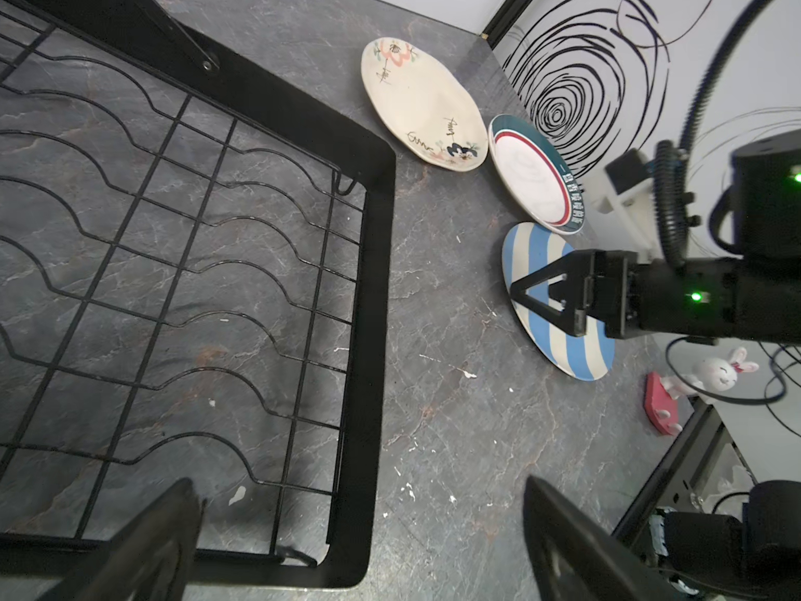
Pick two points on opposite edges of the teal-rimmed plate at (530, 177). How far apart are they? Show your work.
Real size ≈ 20.2 cm
Opposite edges: (493, 117), (577, 232)
Apparent size = √((577 − 493)² + (232 − 117)²) = 142 px
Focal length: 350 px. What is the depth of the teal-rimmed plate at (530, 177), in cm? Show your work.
Distance = focal length × real size / apparent size = 350 × 20.2 / 142 = 49.8 cm
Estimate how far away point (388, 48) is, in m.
0.456
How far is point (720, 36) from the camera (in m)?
0.480
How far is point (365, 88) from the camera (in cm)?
39.4
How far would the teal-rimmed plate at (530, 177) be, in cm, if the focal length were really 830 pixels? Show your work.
Distance = focal length × real size / apparent size = 830 × 20.2 / 142 = 118.1 cm
